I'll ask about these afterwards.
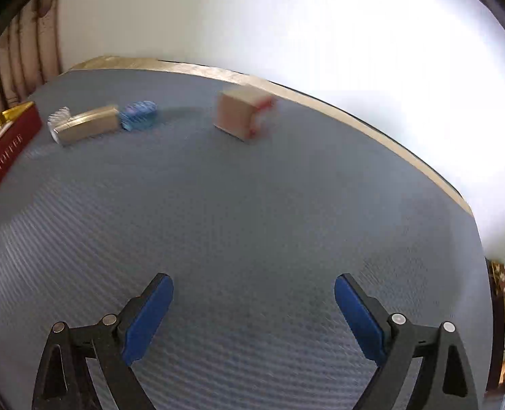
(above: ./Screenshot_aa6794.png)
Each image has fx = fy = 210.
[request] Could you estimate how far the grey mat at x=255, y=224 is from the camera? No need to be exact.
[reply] About 164 mm.
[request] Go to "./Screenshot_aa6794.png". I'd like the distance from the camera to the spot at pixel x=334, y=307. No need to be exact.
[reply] About 132 mm.
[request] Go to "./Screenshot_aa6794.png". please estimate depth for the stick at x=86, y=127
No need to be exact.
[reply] About 185 mm.
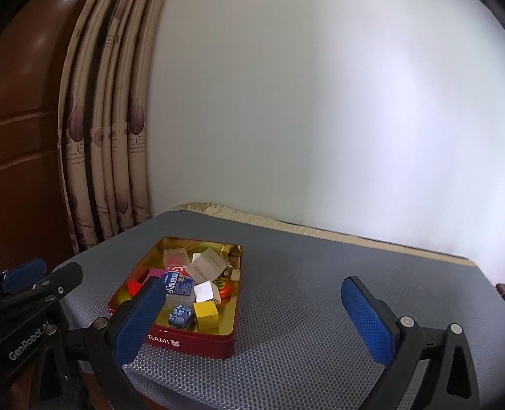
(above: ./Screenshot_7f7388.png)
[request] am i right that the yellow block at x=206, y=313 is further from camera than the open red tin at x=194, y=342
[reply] Yes.
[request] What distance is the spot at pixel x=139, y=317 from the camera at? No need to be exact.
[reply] About 71 mm.
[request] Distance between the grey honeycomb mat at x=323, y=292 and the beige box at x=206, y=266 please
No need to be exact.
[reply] About 236 mm.
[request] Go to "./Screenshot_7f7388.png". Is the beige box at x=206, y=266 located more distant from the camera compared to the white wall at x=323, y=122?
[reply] No.
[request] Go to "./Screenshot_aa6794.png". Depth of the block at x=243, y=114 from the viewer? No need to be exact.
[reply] About 204 mm.
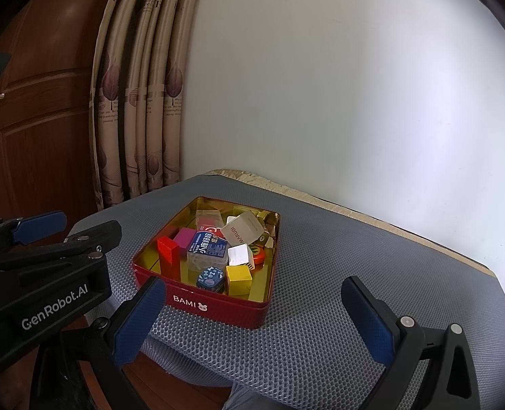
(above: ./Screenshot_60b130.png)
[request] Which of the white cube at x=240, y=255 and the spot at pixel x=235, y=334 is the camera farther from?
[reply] The white cube at x=240, y=255.
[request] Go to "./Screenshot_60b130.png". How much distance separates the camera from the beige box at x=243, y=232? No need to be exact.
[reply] About 319 mm.
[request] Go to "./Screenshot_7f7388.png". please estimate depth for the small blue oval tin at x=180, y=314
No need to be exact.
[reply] About 266 mm.
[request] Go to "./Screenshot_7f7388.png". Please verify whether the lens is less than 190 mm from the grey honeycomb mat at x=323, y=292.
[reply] No.
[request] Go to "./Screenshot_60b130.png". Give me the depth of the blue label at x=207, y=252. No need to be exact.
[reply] About 301 mm.
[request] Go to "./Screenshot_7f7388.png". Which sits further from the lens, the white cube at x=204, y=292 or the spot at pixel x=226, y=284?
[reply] The spot at pixel x=226, y=284.
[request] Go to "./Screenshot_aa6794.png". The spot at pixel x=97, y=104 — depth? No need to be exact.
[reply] About 249 mm.
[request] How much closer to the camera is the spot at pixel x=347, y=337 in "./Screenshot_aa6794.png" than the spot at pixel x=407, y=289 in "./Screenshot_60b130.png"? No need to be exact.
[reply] 197 mm.
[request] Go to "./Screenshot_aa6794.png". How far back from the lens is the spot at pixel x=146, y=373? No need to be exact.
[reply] About 83 mm.
